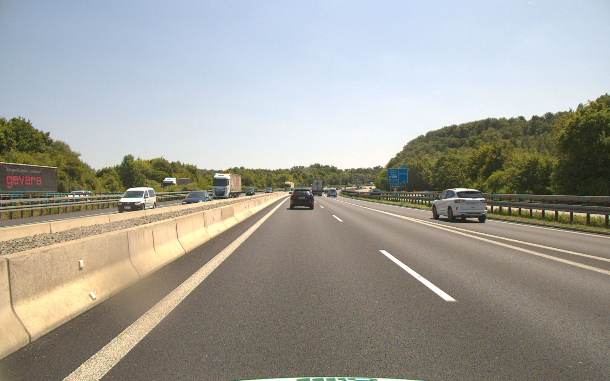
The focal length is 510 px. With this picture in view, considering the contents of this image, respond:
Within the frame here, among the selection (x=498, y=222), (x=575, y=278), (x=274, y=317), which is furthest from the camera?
(x=498, y=222)

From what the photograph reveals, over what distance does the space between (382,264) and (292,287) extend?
10.2 feet

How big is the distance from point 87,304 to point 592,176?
54.6 m

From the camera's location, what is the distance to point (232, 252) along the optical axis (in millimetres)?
12517

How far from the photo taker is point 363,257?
11.7 meters

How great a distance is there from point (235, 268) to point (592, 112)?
170ft

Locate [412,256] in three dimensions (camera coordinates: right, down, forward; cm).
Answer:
(240, 154, 1201)

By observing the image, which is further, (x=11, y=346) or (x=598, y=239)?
(x=598, y=239)

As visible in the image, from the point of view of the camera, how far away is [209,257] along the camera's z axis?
11585 millimetres

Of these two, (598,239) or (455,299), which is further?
(598,239)

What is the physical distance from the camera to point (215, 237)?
16.0 meters

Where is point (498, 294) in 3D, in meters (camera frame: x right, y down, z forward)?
(2.83, 1.53, 7.72)

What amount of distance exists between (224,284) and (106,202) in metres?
44.9

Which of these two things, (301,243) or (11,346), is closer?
(11,346)

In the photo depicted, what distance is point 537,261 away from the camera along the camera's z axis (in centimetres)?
1140

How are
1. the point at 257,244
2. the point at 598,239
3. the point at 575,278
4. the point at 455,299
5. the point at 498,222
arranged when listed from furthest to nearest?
the point at 498,222, the point at 598,239, the point at 257,244, the point at 575,278, the point at 455,299

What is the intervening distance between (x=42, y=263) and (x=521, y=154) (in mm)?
73451

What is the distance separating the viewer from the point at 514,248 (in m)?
13.9

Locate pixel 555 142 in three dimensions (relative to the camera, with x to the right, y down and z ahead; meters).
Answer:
(26.89, -4.69, 56.27)

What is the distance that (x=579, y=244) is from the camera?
15114 millimetres

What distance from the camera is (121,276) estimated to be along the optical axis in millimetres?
7792

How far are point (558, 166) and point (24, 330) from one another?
59.7 meters

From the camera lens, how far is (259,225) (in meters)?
21.9
